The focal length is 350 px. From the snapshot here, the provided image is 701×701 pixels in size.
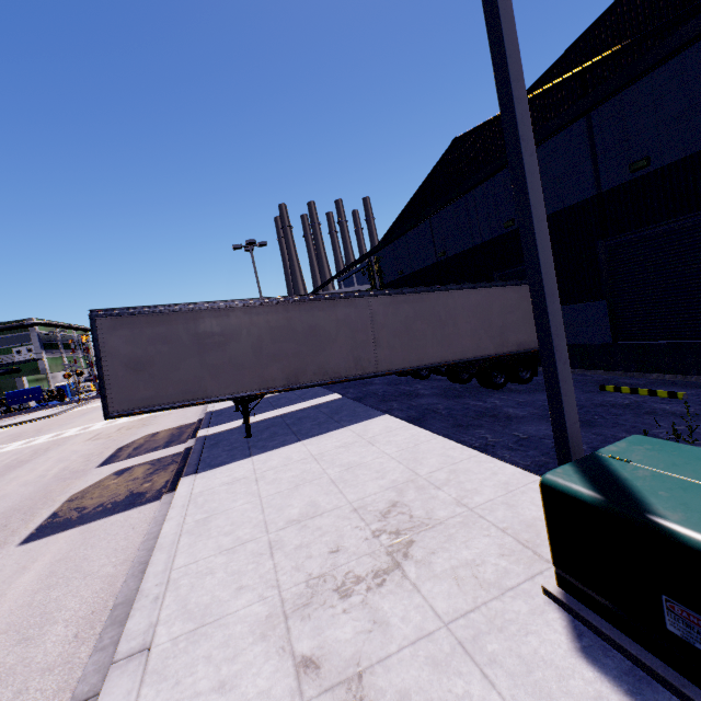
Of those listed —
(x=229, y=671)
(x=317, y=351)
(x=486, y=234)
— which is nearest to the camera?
(x=229, y=671)

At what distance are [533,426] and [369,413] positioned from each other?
14.1ft

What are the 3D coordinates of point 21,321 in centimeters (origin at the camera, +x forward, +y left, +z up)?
(6075, 5705, 503)

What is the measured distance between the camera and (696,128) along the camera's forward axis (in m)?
8.98

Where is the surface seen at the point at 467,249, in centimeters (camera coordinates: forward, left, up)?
(1780, -592, 514)

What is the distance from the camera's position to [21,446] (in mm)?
19312

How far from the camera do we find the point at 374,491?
5.56 m

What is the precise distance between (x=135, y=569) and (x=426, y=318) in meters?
10.0

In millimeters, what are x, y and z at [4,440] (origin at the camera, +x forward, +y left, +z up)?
(23062, 22738, -5946)

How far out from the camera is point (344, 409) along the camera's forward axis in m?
11.5

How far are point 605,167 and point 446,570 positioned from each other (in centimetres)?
1312

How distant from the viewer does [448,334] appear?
1240cm

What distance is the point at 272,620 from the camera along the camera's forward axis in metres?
3.40

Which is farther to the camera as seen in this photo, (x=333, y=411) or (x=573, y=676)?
(x=333, y=411)

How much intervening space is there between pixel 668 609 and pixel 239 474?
6.94 metres

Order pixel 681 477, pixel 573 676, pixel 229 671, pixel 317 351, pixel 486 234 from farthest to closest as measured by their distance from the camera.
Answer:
1. pixel 486 234
2. pixel 317 351
3. pixel 229 671
4. pixel 681 477
5. pixel 573 676

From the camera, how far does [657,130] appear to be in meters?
9.70

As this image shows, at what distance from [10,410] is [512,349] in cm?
6964

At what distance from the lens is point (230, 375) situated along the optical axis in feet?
32.9

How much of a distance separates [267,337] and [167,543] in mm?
6101

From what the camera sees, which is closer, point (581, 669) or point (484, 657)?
point (581, 669)

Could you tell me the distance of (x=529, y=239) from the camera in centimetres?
337

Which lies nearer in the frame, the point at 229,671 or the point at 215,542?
the point at 229,671
